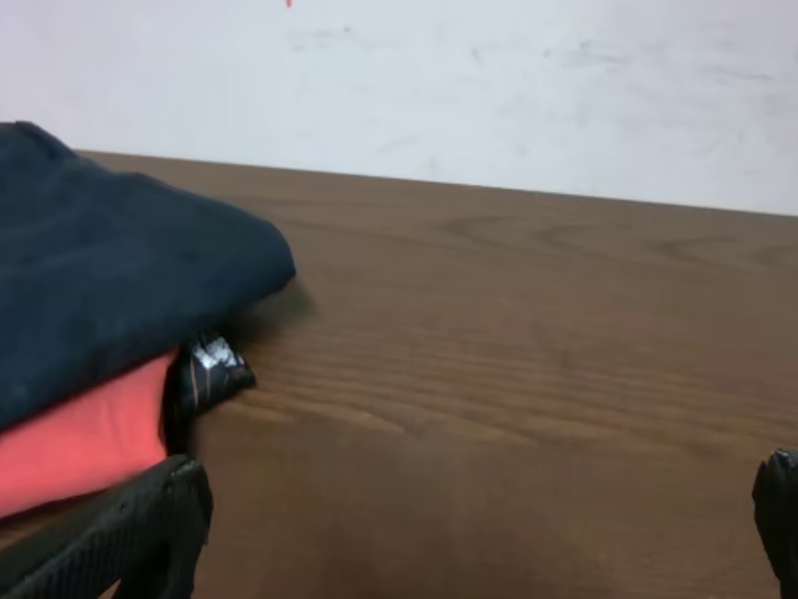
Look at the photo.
Right or left: which way to slide the gripper toward the navy cloth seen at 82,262? Left
How far is the navy cloth from where the picture was taken? 11.3 inches
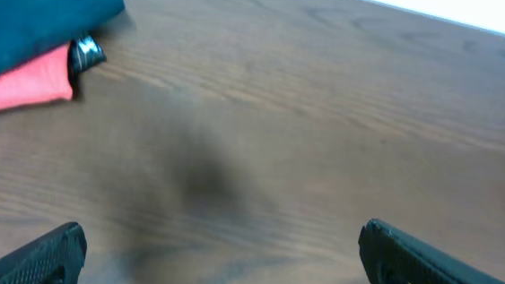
Right or left: which way to slide the gripper toward the navy cloth seen at 11,13? Left
How far is the navy cloth seen at 11,13 from where the picture was taken? 11.0 inches
